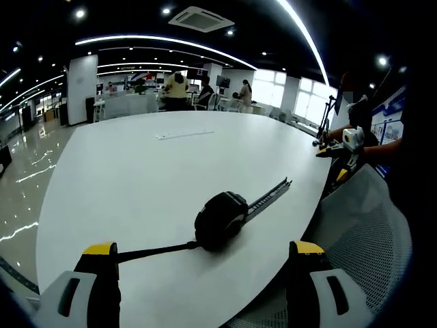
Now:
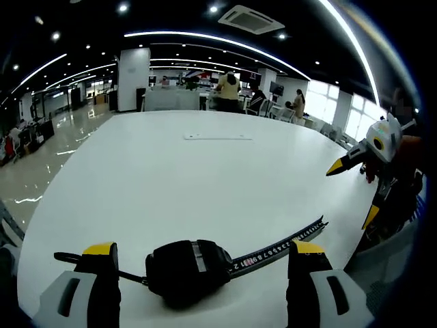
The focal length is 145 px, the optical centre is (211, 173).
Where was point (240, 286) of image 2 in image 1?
[251, 229]
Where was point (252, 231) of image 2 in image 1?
[241, 194]
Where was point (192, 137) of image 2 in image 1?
[165, 136]
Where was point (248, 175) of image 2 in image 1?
[223, 159]
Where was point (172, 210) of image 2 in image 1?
[179, 193]
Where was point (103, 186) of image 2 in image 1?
[104, 190]
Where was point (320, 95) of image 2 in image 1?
[267, 82]
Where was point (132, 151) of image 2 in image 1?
[116, 156]
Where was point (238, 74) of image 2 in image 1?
[185, 72]
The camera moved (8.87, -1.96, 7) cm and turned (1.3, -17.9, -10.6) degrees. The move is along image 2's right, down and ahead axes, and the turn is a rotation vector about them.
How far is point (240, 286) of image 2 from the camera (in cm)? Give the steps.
Same point in image 1: (251, 229)
Lens distortion: too large to triangulate
Estimated depth ≈ 14.6 cm
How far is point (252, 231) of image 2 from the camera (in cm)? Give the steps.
Same point in image 1: (241, 194)
Lens distortion: too large to triangulate
Estimated depth ≈ 22.3 cm
